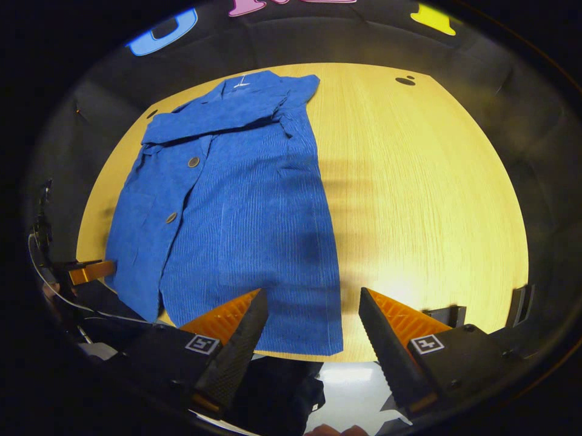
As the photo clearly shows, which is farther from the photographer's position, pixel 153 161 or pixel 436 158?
pixel 153 161

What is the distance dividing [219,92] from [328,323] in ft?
1.97

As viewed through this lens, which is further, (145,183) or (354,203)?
(145,183)

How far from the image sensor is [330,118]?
27.6 cm

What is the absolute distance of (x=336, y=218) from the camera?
0.20 m

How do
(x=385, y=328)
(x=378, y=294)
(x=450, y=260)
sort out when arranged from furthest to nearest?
(x=450, y=260) > (x=378, y=294) > (x=385, y=328)

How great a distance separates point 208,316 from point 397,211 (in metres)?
0.21

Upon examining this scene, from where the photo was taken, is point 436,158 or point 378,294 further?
point 436,158

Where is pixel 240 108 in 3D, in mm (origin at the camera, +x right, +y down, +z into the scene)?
(-100, -234, 305)

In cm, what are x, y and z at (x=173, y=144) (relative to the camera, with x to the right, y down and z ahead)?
(-23.2, -16.1, 30.2)

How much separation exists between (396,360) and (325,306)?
0.338 feet

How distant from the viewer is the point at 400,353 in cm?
5.7

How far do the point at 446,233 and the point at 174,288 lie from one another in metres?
0.32

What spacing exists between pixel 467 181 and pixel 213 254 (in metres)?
0.35

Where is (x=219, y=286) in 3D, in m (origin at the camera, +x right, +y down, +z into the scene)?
(-0.077, 0.079, 0.183)

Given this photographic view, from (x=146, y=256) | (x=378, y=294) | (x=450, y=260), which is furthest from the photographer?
(x=146, y=256)

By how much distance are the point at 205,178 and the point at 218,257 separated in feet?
0.42

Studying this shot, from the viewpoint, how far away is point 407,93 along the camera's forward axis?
0.29 metres

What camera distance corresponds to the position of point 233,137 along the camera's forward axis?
28.0cm

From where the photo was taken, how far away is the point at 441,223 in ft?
0.57

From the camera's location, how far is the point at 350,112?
27.6cm

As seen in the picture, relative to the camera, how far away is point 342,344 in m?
0.14

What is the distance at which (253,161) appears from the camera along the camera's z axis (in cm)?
24.2
